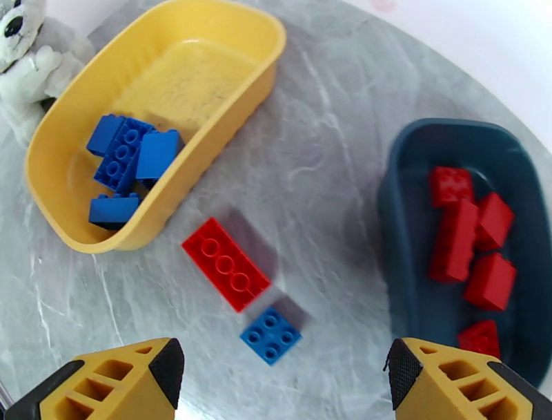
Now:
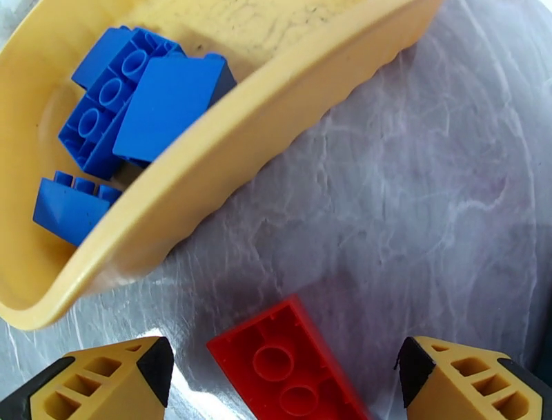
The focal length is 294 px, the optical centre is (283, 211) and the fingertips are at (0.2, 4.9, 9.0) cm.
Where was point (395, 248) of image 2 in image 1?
[261, 196]
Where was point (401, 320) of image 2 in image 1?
[273, 229]
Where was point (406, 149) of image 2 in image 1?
[262, 151]
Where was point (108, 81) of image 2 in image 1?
[118, 146]
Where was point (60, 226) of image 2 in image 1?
[109, 218]
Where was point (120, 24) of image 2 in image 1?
[108, 113]
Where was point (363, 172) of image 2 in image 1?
[242, 167]
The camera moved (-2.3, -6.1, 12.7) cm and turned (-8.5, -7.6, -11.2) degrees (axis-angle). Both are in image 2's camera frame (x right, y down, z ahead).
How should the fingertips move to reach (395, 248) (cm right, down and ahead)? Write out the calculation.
In image 1: (261, 196)
Lens distortion: small
Corrected for the turn = (261, 196) rotated by (8.5, 7.6, 11.2) degrees = (308, 152)
Shift in y = 152 - 248 = -96 px
Pixels from centre = 152 - 211 = -59 px
Depth = (focal length * move down - pixels from centre * move ahead) / shift = (294 * (-6.1) - (-59) * 12.7) / (-96) = (-1793.4 - (-749.3)) / (-96) = -1044.1 / (-96) = 10.9 cm
Right of the camera ≈ 4.4 cm
Down from the camera ≈ 1.4 cm
Offset = (right, down, depth) - fingertips = (4.4, 1.4, 10.9) - (0.2, 4.9, 9.0) = (4.2, -3.5, 1.9) cm
Would the fingertips close on that exact spot? no
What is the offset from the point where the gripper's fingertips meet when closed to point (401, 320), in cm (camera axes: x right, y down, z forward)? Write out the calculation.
In image 1: (273, 229)
Lens distortion: too large to triangulate
Depth by eye ≈ 10.0 cm
Right of the camera ≈ 4.6 cm
Down from the camera ≈ 4.2 cm
Offset = (right, down, depth) - fingertips = (4.6, 4.2, 10.0) - (0.2, 4.9, 9.0) = (4.4, -0.7, 1.0) cm
Would the fingertips close on that exact spot? maybe
